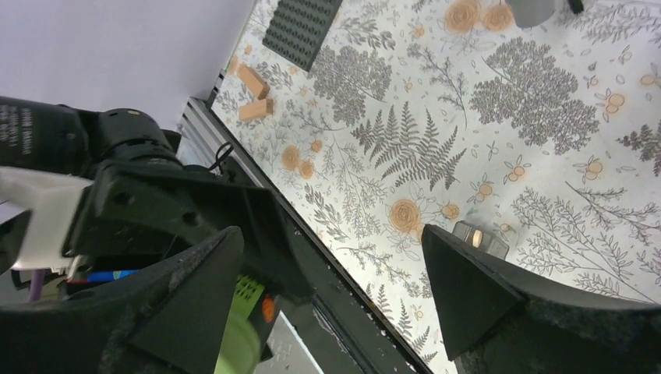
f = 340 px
Please compare pixel column 49, row 88 and pixel column 92, row 234 and say which is nearer to the camera. Tell me briefly.
I'd say pixel column 92, row 234.
Are the camera and pixel column 436, row 238 separated by more than 20 cm? (yes/no)
no
the depth at pixel column 409, row 251, in cm? Tell me briefly.
Roughly 40.4 cm from the viewpoint.
the depth at pixel column 292, row 72, in cm? Tell me briefly.
I'd estimate 54.3 cm.
Report the depth value at pixel column 306, row 285. I need it in cm. Tell me briefly.
The depth is 19.5 cm.
